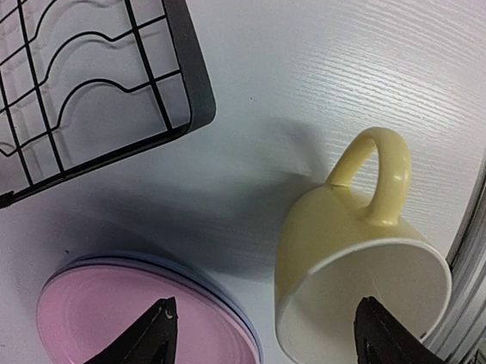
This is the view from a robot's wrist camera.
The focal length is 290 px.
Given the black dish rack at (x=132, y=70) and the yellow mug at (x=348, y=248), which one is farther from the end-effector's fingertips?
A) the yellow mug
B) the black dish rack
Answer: B) the black dish rack
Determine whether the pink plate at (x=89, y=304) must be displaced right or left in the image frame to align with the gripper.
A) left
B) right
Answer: B) right
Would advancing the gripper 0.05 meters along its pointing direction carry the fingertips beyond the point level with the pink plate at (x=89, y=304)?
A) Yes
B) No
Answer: B) No
